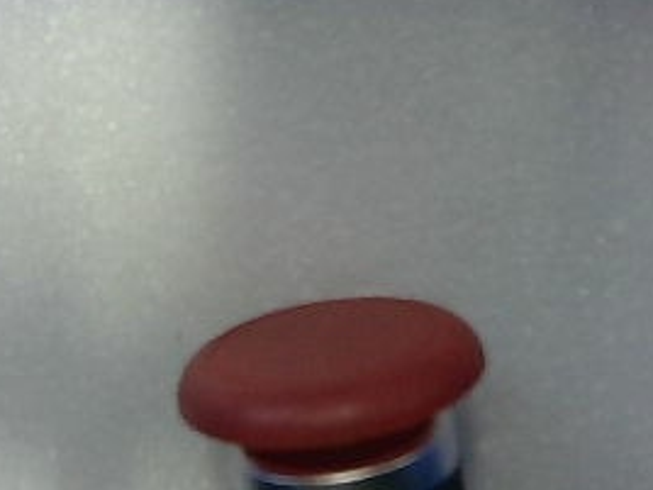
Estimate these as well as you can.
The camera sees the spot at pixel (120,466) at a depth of 168 mm.
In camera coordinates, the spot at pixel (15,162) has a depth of 160 mm.
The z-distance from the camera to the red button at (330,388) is 134 mm.
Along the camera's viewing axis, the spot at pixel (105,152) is 160 mm out.
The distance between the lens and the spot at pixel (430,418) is 138 mm.
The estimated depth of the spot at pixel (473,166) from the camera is 163 mm.
